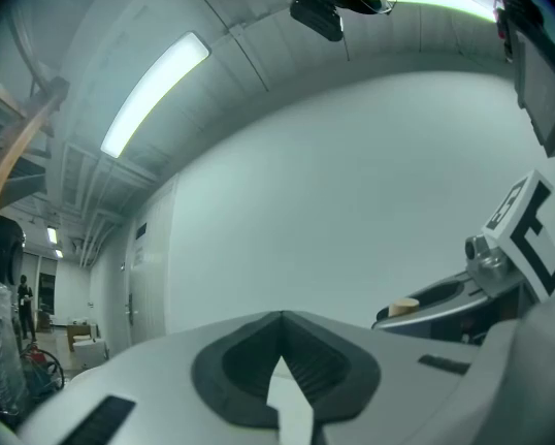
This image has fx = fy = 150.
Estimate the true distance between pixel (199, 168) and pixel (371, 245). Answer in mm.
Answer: 1093 mm
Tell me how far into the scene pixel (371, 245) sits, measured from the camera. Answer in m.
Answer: 0.433 m.
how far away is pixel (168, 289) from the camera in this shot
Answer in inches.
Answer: The camera is 30.6 in from pixel (168, 289).
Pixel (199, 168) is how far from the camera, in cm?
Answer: I'd say 99.4 cm.
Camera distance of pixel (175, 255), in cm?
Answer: Its depth is about 82.8 cm.
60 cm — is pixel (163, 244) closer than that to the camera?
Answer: No
